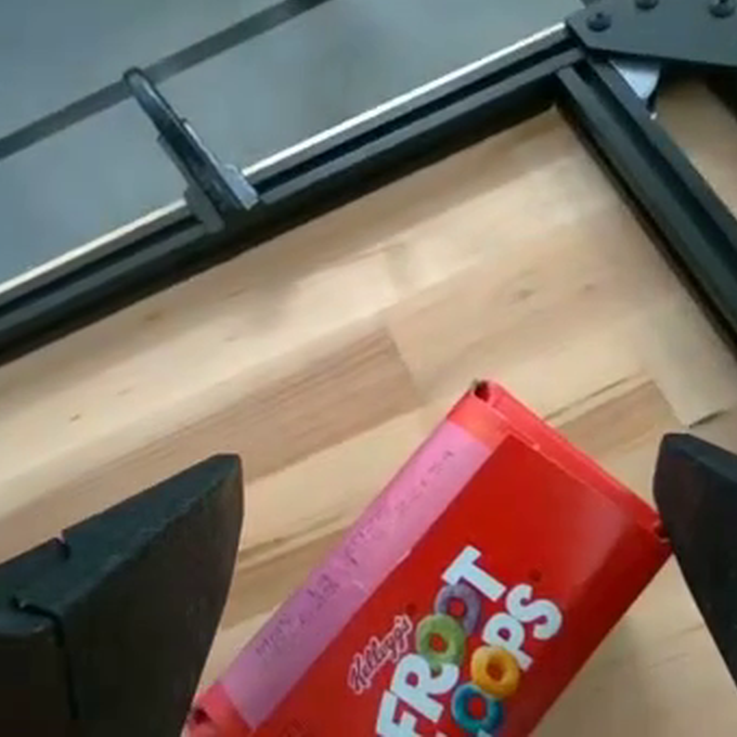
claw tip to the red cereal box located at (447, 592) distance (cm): 1.8
